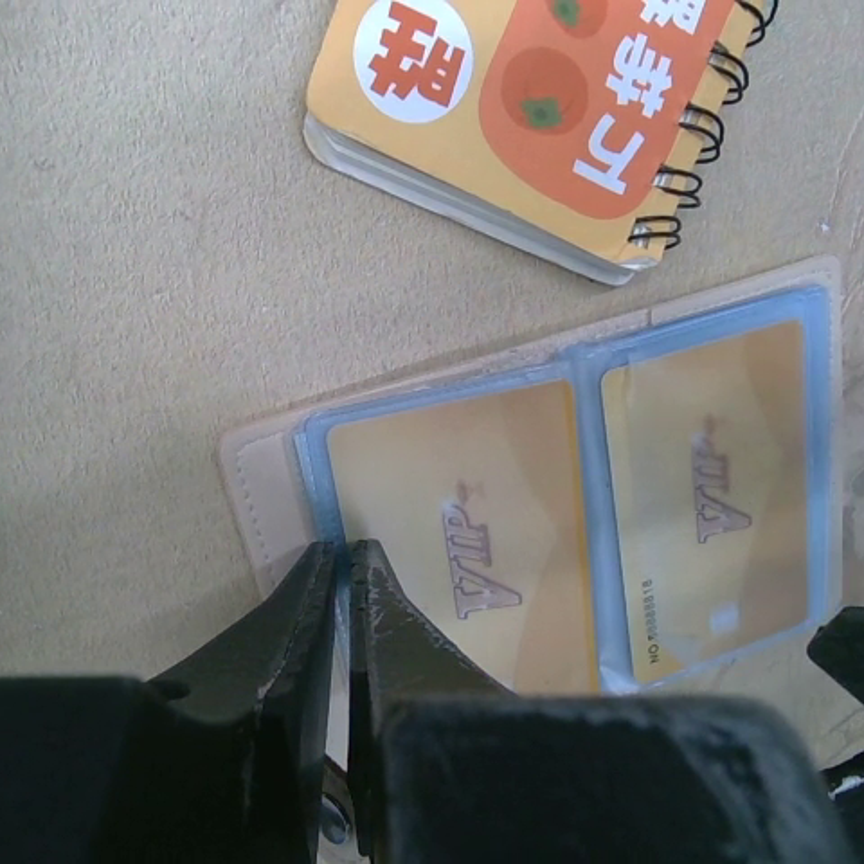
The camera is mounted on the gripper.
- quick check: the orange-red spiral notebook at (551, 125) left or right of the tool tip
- I'd say right.
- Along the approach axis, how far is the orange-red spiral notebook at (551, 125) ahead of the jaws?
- 5.3 centimeters more.
